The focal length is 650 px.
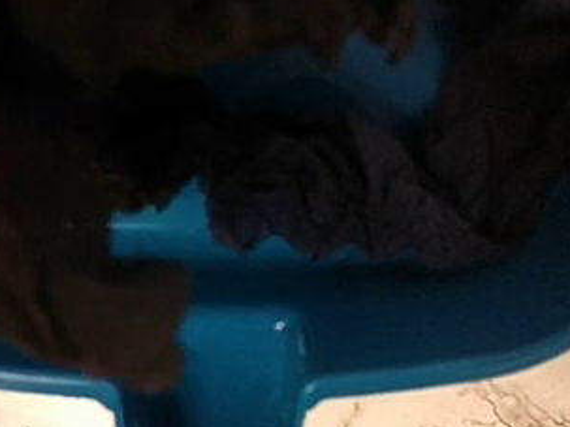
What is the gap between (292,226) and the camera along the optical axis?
0.094 m

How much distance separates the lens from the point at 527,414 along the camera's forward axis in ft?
0.789

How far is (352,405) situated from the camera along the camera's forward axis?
225 millimetres

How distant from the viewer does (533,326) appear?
0.071 metres

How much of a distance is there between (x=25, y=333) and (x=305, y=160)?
48 millimetres

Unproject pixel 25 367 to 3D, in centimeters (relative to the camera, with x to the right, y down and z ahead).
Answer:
(-2.7, 1.7, 6.4)

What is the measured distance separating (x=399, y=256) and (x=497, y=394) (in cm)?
17.0

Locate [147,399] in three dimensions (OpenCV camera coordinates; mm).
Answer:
(-15, 21, 71)

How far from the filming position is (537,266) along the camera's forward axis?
82mm

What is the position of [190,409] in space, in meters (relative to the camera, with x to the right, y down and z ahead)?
(-0.010, 0.023, 0.072)

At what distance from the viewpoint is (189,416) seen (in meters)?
0.072

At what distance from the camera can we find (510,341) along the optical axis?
0.070m

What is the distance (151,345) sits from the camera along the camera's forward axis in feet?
0.226

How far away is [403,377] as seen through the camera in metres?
0.069

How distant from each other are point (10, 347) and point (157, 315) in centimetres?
1.7
